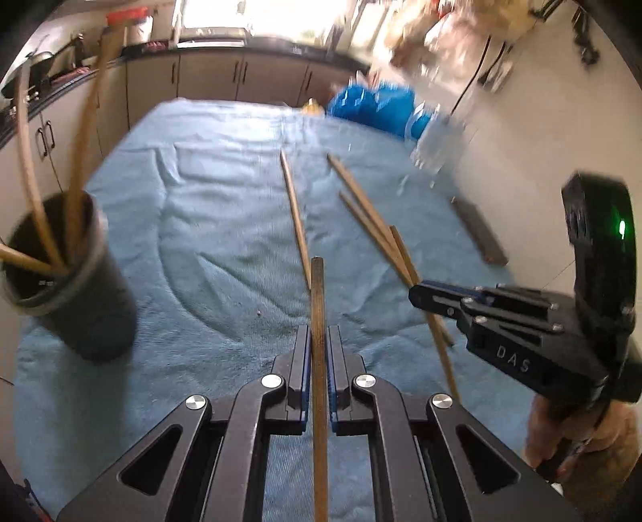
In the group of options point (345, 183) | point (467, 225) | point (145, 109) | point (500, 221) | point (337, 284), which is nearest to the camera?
point (337, 284)

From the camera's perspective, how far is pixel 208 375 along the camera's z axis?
153 millimetres

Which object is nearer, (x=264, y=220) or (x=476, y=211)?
(x=264, y=220)

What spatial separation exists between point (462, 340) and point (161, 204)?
372 mm

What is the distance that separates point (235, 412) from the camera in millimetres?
62

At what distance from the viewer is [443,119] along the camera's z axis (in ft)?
1.354

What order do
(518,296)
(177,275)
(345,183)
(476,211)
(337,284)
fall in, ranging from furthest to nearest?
(476,211) → (345,183) → (337,284) → (177,275) → (518,296)

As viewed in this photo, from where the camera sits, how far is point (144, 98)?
91.0 centimetres

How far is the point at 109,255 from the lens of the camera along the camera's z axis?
10.8cm

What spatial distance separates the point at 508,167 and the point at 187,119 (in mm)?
731

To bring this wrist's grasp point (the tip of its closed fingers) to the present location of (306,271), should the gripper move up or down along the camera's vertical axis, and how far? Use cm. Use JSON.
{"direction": "up", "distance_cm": 3.2}

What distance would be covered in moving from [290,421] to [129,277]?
194 mm

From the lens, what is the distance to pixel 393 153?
0.490 meters

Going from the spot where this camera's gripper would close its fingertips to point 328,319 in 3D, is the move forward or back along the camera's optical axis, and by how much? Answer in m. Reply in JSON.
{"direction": "forward", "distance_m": 0.081}

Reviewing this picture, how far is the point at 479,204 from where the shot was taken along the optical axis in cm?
55.8

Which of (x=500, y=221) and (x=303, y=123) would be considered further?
(x=500, y=221)

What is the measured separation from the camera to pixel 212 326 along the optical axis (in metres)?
0.176

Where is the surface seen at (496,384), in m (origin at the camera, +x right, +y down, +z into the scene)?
(0.215, 0.140, 0.217)

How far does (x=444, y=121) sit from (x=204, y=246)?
52.5 cm

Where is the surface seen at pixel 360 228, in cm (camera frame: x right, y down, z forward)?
(5.1, -4.9, 29.7)

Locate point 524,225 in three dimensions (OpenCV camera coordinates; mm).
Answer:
(484, -101, 424)

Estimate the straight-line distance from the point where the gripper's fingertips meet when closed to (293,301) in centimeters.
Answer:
8.5

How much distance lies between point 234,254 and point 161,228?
0.086 meters

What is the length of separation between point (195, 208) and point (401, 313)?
0.805ft

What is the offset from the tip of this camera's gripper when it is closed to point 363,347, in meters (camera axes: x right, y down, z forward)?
(0.039, 0.034, 0.075)

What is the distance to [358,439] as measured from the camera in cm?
15.3

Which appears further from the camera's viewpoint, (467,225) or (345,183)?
(467,225)
